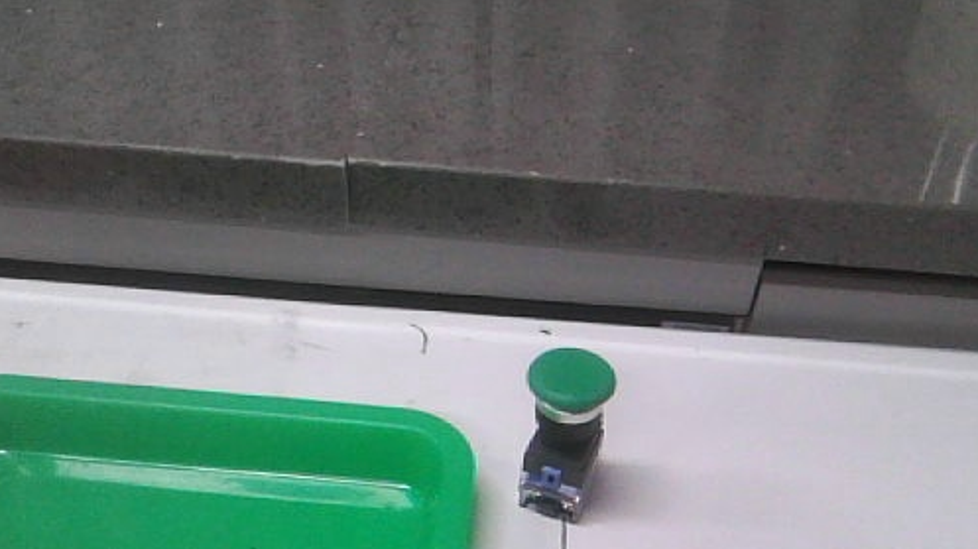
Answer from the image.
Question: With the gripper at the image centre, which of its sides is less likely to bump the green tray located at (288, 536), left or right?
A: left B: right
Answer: B: right

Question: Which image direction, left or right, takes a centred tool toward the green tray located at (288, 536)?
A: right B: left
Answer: B: left

